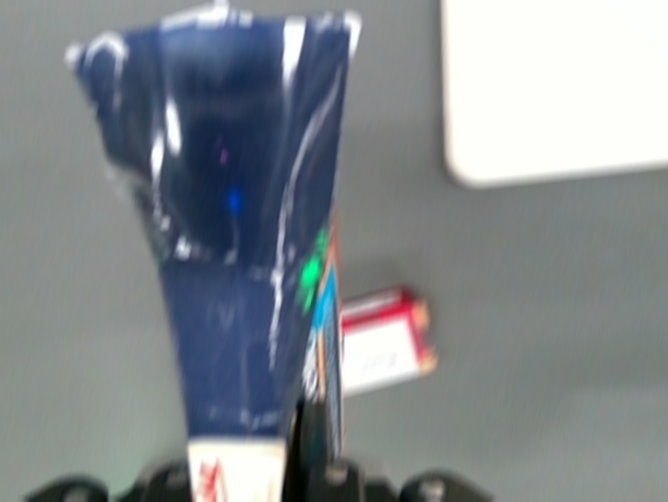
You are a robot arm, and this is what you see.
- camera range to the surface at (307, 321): 0.092 metres.
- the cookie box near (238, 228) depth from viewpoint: 0.082 metres.
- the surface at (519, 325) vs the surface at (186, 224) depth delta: 0.371 metres.
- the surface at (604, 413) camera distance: 0.497 metres.
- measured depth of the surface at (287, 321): 0.088 metres.
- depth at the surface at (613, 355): 0.475 metres.
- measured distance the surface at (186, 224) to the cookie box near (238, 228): 0.008 metres.
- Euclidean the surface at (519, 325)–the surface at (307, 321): 0.393 metres.
